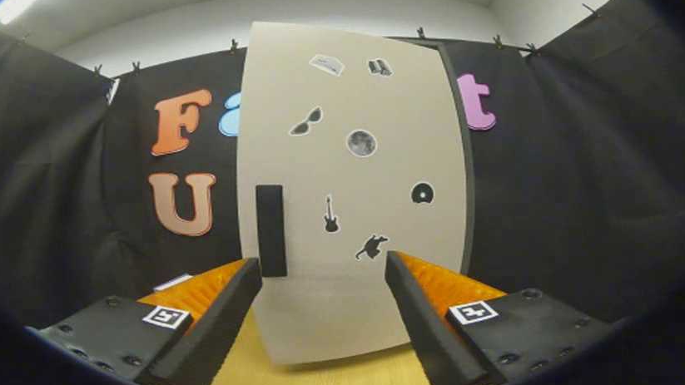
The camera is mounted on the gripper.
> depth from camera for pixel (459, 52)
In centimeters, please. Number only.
91.0
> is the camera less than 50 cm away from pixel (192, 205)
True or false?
false
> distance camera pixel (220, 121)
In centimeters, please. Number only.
89.3
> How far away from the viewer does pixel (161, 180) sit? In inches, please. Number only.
35.3
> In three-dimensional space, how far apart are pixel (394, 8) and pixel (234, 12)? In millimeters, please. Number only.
1062
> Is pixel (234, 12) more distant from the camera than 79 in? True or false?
false
